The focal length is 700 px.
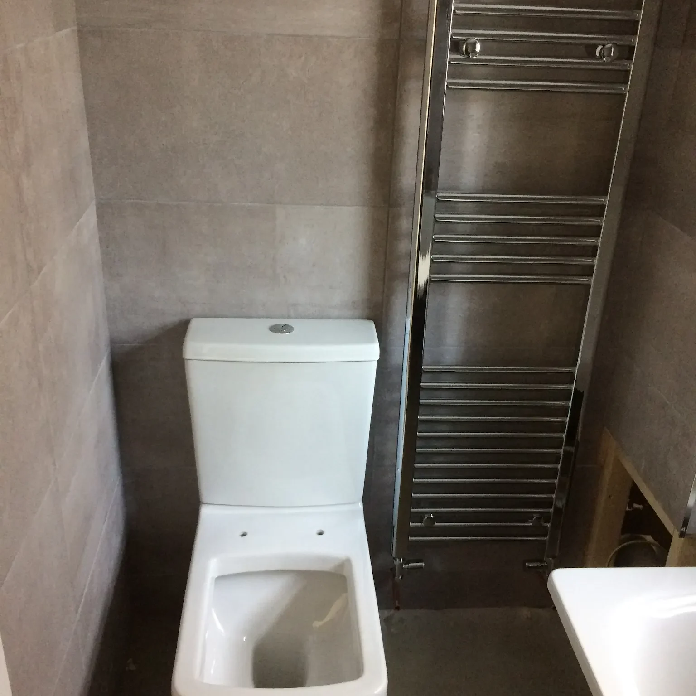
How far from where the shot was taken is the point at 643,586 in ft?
4.19

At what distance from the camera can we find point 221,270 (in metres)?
1.70

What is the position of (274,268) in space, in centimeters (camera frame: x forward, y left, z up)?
(170, 18, 19)

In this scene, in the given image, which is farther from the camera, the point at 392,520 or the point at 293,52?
the point at 392,520

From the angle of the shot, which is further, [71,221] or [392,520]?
[392,520]

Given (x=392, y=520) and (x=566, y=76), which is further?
(x=392, y=520)

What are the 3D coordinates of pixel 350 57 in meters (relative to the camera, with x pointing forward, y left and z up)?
(1.52, -0.01, 0.63)

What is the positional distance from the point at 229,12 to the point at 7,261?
2.41ft

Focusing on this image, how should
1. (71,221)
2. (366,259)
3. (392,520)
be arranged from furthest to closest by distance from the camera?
(392,520) > (366,259) > (71,221)

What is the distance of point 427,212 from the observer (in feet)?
5.18

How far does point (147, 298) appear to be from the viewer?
172 cm

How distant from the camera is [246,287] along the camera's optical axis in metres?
1.72

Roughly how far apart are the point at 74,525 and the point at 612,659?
1.04 metres

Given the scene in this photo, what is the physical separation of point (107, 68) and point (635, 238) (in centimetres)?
126

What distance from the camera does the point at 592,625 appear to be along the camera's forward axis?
1.18 meters

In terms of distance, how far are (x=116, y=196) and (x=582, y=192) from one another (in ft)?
3.58

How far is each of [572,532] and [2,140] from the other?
5.81 feet

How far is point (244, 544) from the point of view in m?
1.68

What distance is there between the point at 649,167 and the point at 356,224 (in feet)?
2.25

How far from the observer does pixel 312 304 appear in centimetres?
175

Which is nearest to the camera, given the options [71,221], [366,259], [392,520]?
[71,221]

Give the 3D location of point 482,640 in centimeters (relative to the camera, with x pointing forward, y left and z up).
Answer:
(206, -39, -86)

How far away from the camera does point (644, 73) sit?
156 centimetres
